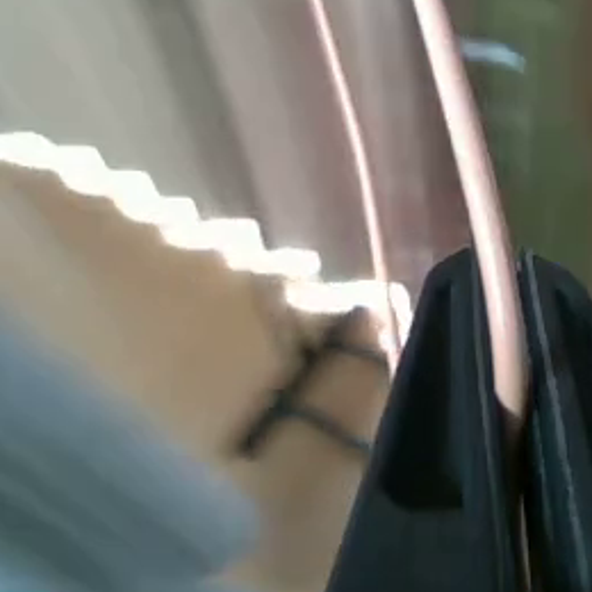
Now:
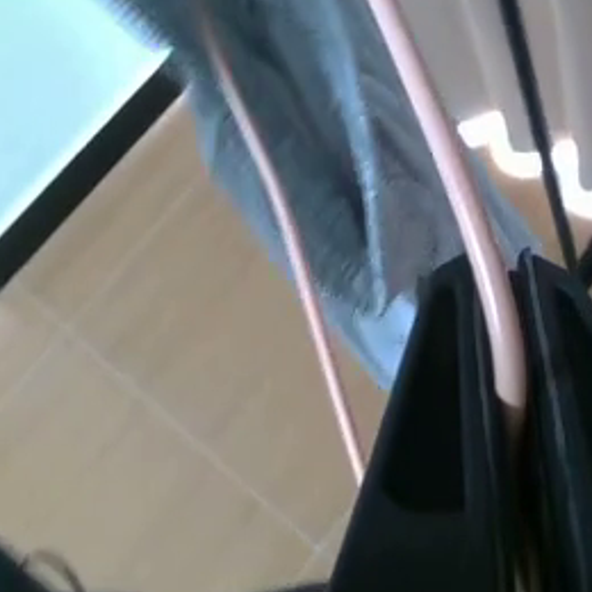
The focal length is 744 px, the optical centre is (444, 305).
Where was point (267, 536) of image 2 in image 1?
out of view
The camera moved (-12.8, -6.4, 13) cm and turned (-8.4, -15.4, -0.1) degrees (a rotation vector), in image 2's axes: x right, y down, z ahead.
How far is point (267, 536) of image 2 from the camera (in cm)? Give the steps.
Same point in image 1: out of view, so can't triangulate
Depth by eye ≈ 123.2 cm
